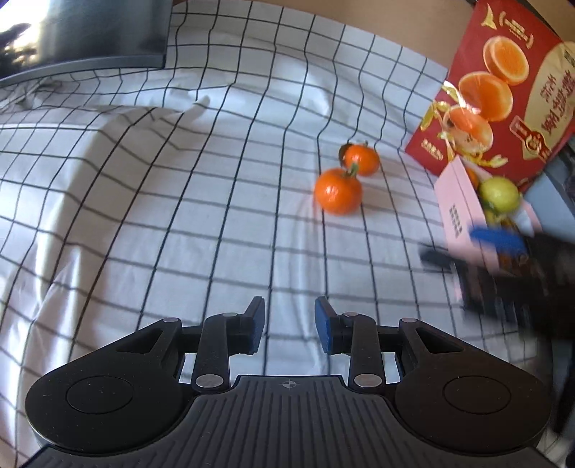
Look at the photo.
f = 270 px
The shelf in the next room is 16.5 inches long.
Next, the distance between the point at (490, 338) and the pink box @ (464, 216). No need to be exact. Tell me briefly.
~15 cm

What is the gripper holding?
Nothing.

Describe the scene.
Two round orange fruits sit on a white cloth with a dark grid pattern. A box with more fruit in it and a red panel showing pictures of oranges is on the right. A black gripper is at the bottom, and a blurry dark object is in front on the right.

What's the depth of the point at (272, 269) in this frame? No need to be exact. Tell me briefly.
I'd say 22 cm.

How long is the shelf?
16.5 inches

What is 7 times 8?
56

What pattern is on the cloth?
The cloth is white with a grid of dark, leafy-looking lines.

